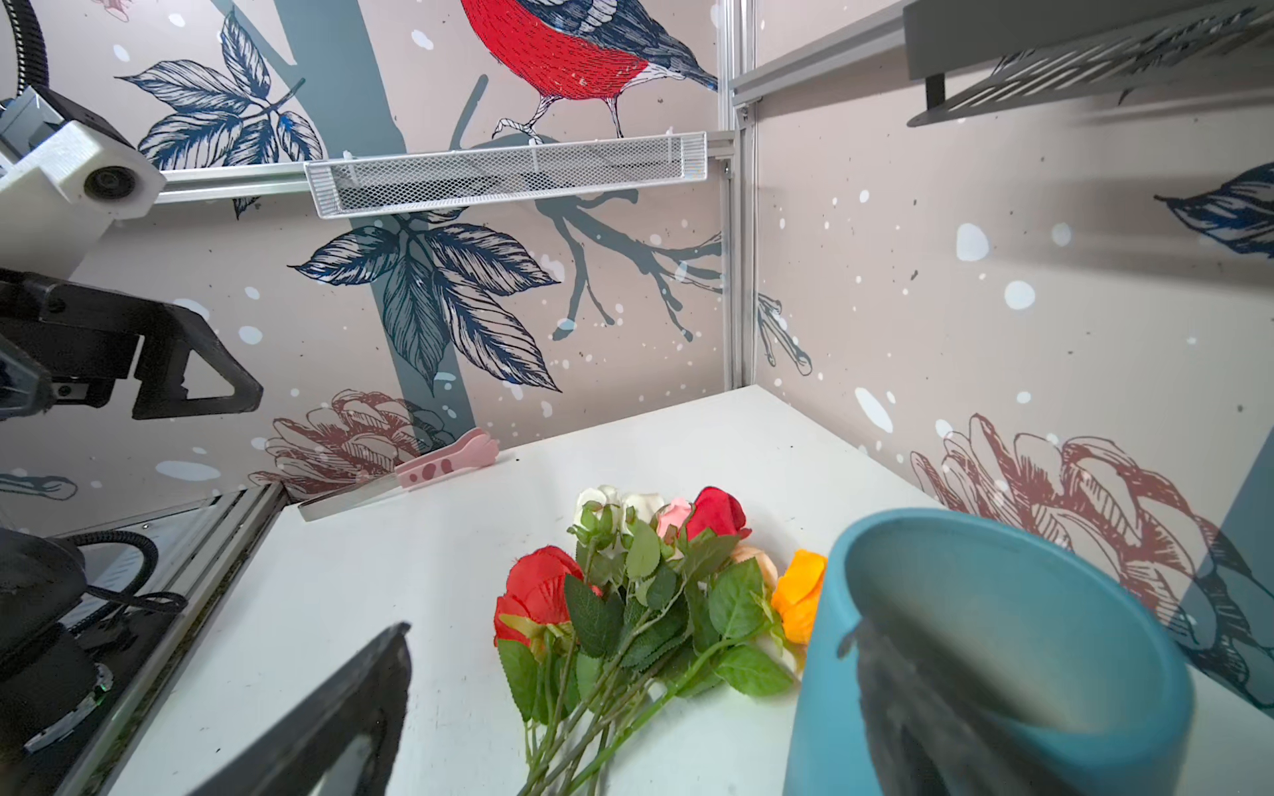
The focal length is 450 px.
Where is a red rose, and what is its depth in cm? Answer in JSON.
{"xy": [718, 512], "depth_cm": 36.7}
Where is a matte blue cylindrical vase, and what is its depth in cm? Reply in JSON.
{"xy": [1072, 661], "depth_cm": 11.5}
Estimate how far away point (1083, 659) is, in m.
0.112
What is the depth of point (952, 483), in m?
0.464
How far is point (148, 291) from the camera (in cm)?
52.8
